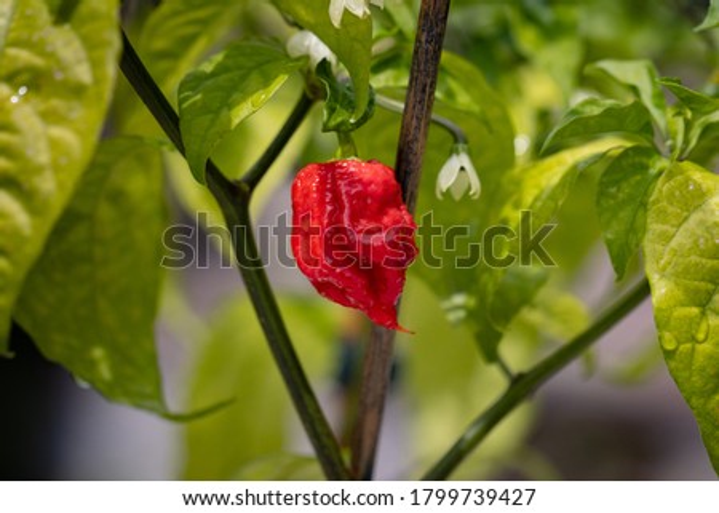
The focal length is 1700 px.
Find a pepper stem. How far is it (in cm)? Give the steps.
Pixel: (433, 119)
Opposite edges: (374, 96), (468, 143)
Size in pixels = sqrt((468 - 374)^2 + (143 - 96)^2) = 105 px
True size ≈ 3.1 cm
Distance from the camera = focal length * true size / size in pixels = 1700 * 3.1 / 105 = 50.2 cm
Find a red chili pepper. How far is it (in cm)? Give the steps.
Pixel: (353, 235)
Opposite edges: (329, 162), (385, 326)
Size in pixels = sqrt((385 - 329)^2 + (326 - 162)^2) = 173 px
True size ≈ 4.8 cm
Distance from the camera = focal length * true size / size in pixels = 1700 * 4.8 / 173 = 47.2 cm
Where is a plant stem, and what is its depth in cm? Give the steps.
Pixel: (251, 261)
Opposite edges: (123, 34), (347, 478)
Size in pixels = sqrt((347 - 123)^2 + (478 - 34)^2) = 497 px
True size ≈ 14.8 cm
Distance from the camera = focal length * true size / size in pixels = 1700 * 14.8 / 497 = 50.6 cm
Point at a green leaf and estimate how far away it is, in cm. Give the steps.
Pixel: (104, 277)
Opposite edges: (95, 385), (117, 139)
Size in pixels = sqrt((117 - 95)^2 + (385 - 139)^2) = 247 px
True size ≈ 8.2 cm
Distance from the camera = focal length * true size / size in pixels = 1700 * 8.2 / 247 = 56.4 cm
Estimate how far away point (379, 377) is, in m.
0.524
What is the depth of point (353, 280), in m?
0.467
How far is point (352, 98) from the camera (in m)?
0.472
